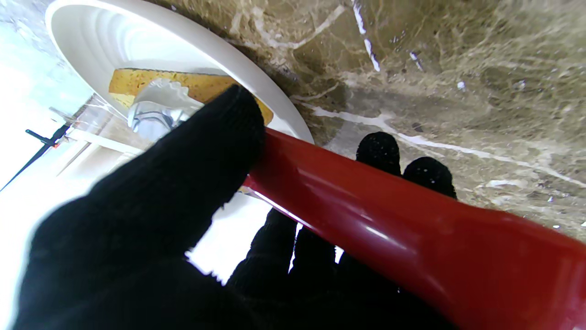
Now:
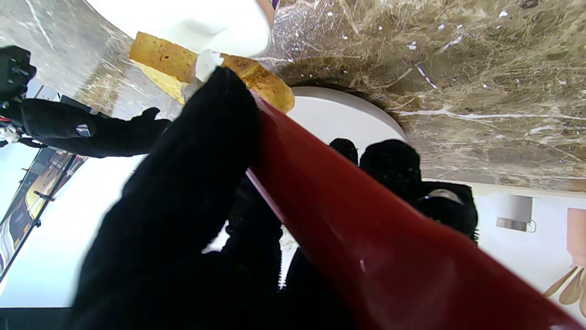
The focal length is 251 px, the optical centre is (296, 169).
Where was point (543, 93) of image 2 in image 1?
[547, 123]
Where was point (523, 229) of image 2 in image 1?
hidden
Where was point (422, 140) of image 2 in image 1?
hidden
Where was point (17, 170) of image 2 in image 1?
out of view
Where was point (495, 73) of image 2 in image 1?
[492, 58]
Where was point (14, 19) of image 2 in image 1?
out of view
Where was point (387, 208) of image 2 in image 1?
on the gripper
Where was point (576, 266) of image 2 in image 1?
out of view
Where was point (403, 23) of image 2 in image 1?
out of view
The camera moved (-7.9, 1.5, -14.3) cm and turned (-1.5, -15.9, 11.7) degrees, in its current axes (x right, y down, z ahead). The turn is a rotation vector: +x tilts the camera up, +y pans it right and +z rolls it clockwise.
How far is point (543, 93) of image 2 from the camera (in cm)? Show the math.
Match in image 1: (547, 123)
Lens distortion: small
Without the rotation = (547, 123) rotated by (1.5, 15.9, -11.7) degrees = (724, 12)
Shift in x = 724 - 543 = 181 px
Pixels from centre = 724 - 296 = 428 px
Depth = (focal length * move right - pixels from centre * move ahead) / shift = (251 * (-7.9) - 428 * (-14.3)) / 181 = (-1982.9 - (-6120.4)) / 181 = 4137.5 / 181 = 22.9 cm
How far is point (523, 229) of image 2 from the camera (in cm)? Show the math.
Match in image 1: hidden, so can't triangulate
Depth: about 47.6 cm
